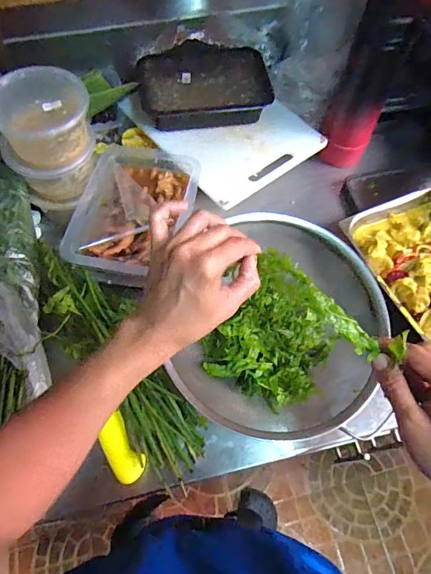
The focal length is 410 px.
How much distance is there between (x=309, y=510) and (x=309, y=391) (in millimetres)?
870

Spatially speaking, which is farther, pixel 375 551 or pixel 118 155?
pixel 375 551

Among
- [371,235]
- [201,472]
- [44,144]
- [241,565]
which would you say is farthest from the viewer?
[371,235]

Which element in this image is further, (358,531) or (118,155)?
(358,531)

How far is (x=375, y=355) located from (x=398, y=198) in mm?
355

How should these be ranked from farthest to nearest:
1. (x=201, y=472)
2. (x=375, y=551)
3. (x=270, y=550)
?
(x=375, y=551)
(x=201, y=472)
(x=270, y=550)

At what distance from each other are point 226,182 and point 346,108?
0.682ft

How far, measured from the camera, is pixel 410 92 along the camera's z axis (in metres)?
0.64

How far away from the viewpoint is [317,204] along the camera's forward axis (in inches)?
25.65

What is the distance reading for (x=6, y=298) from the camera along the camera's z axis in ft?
1.47

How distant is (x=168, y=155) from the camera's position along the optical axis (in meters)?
0.58

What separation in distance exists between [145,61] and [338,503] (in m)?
1.21

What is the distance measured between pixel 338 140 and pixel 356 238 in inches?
6.79

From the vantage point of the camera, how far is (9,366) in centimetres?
43.2

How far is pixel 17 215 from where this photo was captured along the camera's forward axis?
515mm

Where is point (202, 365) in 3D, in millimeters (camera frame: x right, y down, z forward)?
(-16, 95, 490)

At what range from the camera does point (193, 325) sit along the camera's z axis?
0.31 metres

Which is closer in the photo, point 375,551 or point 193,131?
point 193,131

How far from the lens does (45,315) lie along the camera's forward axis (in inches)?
18.81

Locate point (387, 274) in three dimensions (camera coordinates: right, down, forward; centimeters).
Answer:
(22.8, -1.7, 53.8)

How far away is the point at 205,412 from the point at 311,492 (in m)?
0.94

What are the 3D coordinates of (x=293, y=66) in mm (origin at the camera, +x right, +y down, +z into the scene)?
(121, -343, 630)

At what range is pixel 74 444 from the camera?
0.31 m
